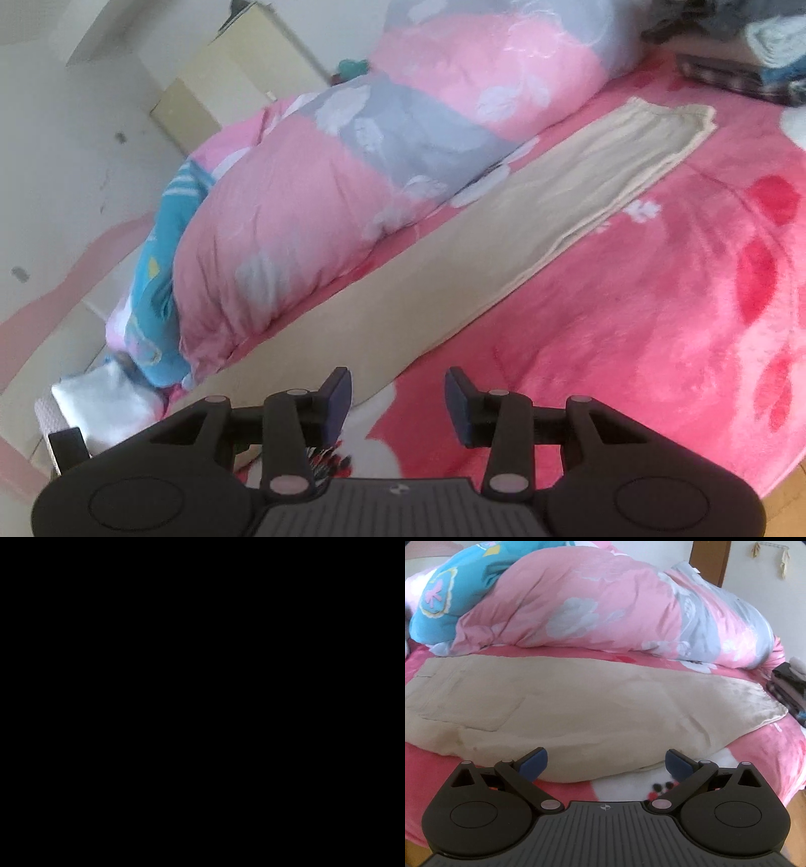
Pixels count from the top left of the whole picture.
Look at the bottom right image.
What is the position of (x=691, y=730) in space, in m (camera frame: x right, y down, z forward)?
(0.120, 0.032, 0.243)

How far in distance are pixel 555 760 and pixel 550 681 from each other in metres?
0.143

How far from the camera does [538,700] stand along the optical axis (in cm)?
23.4

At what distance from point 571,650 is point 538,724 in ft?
0.858

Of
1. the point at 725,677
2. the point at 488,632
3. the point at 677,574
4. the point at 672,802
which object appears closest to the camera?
the point at 672,802

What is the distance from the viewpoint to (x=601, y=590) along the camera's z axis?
32.4 centimetres

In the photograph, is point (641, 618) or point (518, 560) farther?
point (641, 618)

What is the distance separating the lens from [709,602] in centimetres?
45.0

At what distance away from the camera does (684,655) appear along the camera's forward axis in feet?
1.569

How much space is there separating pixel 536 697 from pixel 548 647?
22.2 centimetres

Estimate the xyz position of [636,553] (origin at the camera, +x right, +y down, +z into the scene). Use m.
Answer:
(0.418, -2.082, 1.870)

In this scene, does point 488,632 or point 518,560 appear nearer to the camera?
point 518,560

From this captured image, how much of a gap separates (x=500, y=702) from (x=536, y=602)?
229mm

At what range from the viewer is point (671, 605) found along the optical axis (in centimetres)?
37.7

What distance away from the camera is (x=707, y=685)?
380mm

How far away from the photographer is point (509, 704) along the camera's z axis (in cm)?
21.7

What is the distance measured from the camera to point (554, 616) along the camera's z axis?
0.339 m

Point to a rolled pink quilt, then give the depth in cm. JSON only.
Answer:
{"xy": [605, 603], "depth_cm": 34.1}
